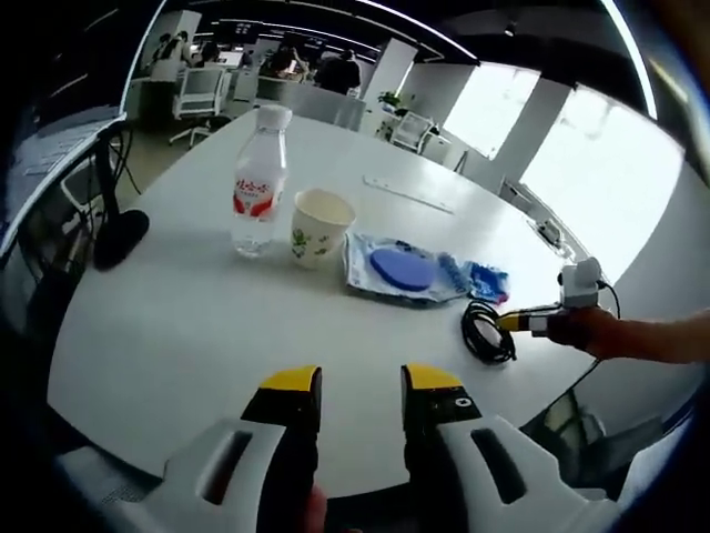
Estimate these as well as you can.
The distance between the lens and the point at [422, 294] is 32.1 centimetres.
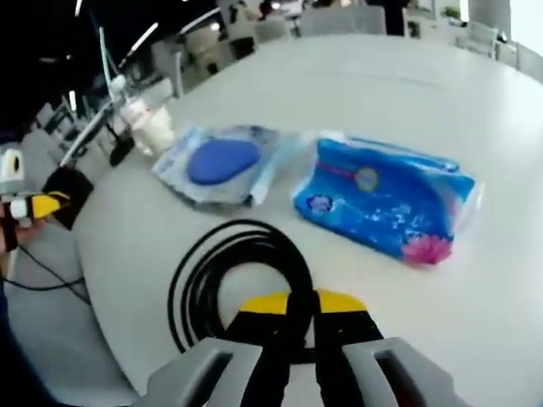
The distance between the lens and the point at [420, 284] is 10.0 centimetres.
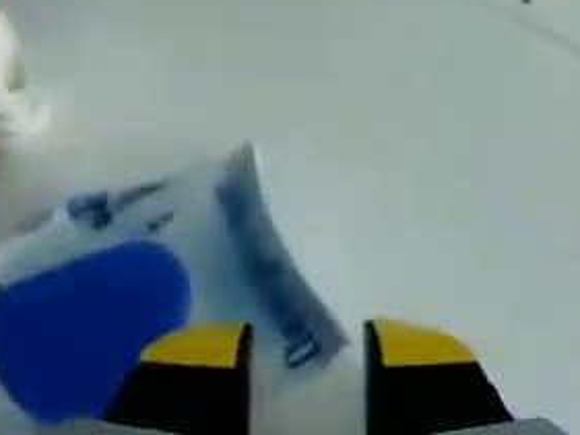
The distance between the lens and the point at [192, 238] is 18.2 centimetres.
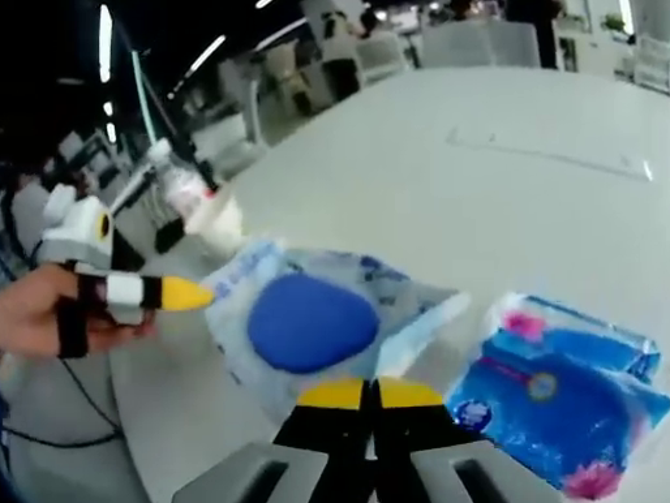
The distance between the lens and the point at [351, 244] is 27.0 centimetres.
